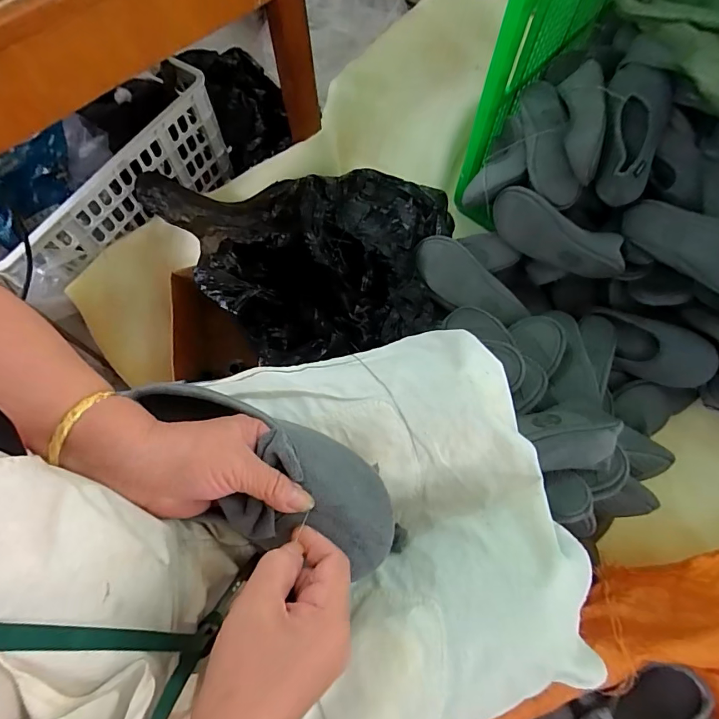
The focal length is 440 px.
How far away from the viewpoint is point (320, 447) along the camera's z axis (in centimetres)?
33.8

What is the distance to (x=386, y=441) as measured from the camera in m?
0.373

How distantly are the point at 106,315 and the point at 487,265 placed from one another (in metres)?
0.754

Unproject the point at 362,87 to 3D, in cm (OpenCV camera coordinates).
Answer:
(0.7, -63.0, 100.8)

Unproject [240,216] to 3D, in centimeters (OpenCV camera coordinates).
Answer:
(-21.8, -26.1, 79.8)

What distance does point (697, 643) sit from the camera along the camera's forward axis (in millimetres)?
532

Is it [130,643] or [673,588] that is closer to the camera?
[130,643]

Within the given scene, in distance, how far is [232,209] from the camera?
788 millimetres

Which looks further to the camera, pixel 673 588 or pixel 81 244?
pixel 81 244

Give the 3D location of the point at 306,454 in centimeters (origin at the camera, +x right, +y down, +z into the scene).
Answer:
(-3.9, 7.1, 32.6)

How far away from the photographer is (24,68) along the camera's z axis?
17.26 inches

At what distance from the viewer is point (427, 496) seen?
1.414 feet

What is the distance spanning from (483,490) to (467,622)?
4.98 inches

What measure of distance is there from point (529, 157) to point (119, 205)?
71.9 centimetres

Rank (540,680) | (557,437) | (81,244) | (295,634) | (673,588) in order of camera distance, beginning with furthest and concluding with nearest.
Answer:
(81,244) > (673,588) > (557,437) > (540,680) > (295,634)

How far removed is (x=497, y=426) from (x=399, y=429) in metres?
0.091

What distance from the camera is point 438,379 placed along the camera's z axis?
1.269 ft

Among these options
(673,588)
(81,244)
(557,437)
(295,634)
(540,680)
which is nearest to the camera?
(295,634)

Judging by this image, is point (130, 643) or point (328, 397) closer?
point (130, 643)

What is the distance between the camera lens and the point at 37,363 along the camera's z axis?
0.937 feet

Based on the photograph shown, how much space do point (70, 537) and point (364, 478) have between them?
0.184 m

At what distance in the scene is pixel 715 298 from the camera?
2.478ft
